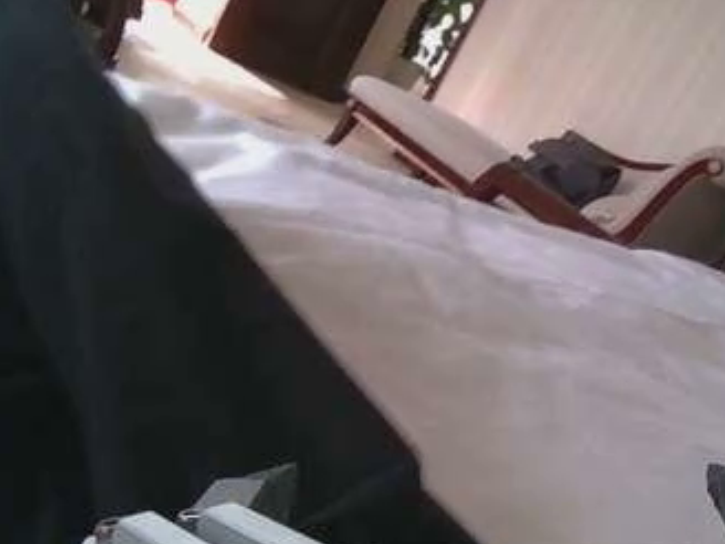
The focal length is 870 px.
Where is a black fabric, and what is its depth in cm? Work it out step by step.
Pixel: (569, 164)
Opposite edges: (536, 141), (608, 193)
Size in the image = √((608 − 536)² + (193 − 141)²) = 89 px
True size ≈ 37.9 cm
Depth = focal length × true size / size in the image = 870 × 37.9 / 89 = 370.5 cm
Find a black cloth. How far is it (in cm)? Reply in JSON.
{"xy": [67, 352], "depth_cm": 29.1}
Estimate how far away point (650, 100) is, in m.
3.940
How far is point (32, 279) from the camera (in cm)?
31.2
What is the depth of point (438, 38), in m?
5.399
